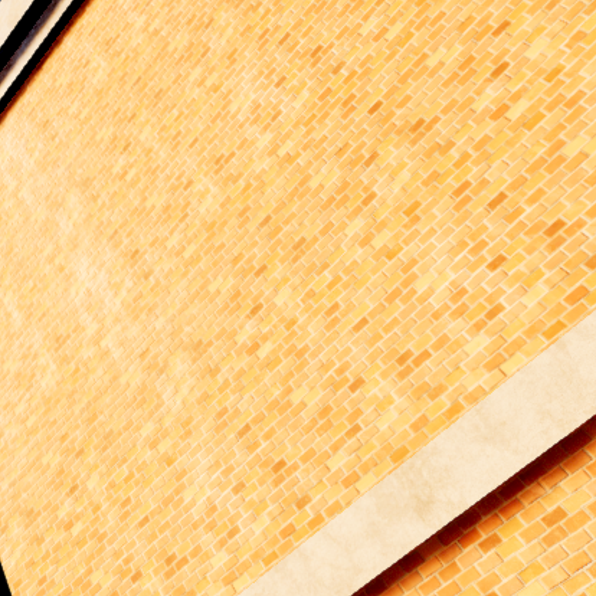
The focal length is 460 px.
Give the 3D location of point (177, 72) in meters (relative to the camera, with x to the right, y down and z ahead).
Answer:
(-1.18, -2.16, 4.45)

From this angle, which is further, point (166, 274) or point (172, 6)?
point (172, 6)

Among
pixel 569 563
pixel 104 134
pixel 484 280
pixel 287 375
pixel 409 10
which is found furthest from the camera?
pixel 104 134

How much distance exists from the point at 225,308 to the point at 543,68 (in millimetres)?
2677

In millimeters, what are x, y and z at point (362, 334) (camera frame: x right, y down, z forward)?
(420, 260, 3195)

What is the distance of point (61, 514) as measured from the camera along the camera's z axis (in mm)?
3809

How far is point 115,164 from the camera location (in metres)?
4.50

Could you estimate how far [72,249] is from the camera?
4484 millimetres

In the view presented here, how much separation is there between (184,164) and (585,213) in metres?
3.06

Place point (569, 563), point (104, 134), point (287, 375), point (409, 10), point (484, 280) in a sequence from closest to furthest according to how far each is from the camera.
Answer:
1. point (569, 563)
2. point (484, 280)
3. point (287, 375)
4. point (409, 10)
5. point (104, 134)

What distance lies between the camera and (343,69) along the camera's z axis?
3.74 metres

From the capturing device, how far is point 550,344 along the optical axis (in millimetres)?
2780

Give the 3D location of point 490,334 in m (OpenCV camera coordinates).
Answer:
(1.14, 0.23, 2.91)

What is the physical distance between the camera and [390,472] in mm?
2922

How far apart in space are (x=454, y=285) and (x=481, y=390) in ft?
2.20

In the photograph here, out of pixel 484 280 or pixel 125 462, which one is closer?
pixel 484 280

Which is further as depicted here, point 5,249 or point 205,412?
point 5,249

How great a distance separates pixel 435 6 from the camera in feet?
11.7

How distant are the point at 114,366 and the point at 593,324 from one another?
3.51 metres

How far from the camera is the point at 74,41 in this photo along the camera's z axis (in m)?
5.22

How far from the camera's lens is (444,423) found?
9.45 feet

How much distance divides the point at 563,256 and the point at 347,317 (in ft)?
4.32

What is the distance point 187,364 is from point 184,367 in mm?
36
